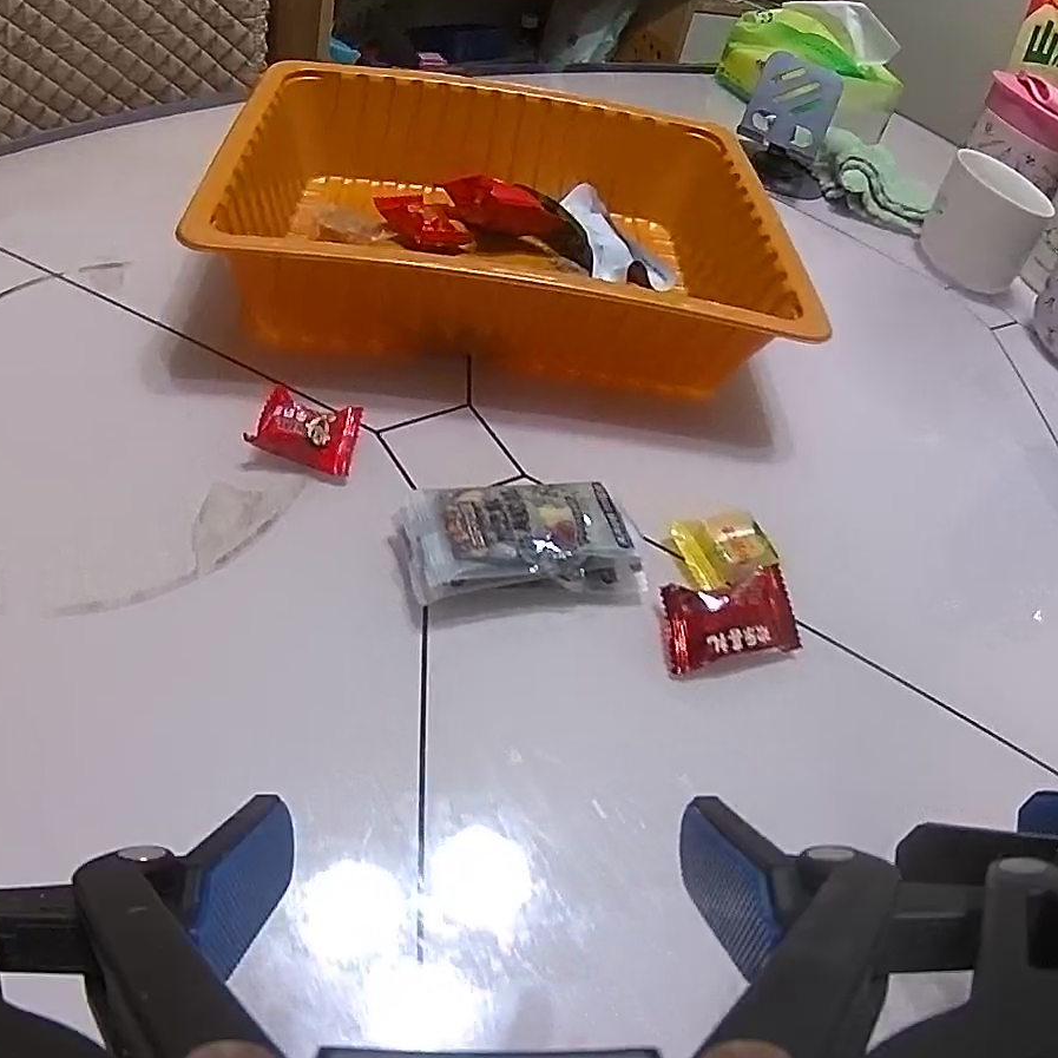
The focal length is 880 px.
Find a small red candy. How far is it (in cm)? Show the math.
Pixel: (302, 428)
Edges: (258, 419), (355, 447)
Apparent span = sqrt((355 - 258)^2 + (447 - 419)^2) = 101 px
True span ≈ 4.0 cm
Depth = focal length * true span / apparent span = 880 * 4.0 / 101 = 34.9 cm
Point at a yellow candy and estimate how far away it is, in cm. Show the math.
Pixel: (716, 550)
Edges: (705, 518), (737, 583)
Apparent span = sqrt((737 - 705)^2 + (583 - 518)^2) = 72 px
True span ≈ 2.9 cm
Depth = focal length * true span / apparent span = 880 * 2.9 / 72 = 35.4 cm
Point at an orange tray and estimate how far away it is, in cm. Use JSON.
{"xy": [276, 243], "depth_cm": 31.7}
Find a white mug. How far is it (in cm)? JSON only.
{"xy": [984, 217], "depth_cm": 50.0}
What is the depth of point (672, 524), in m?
0.347
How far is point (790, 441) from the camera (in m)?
0.406
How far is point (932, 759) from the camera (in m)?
0.314
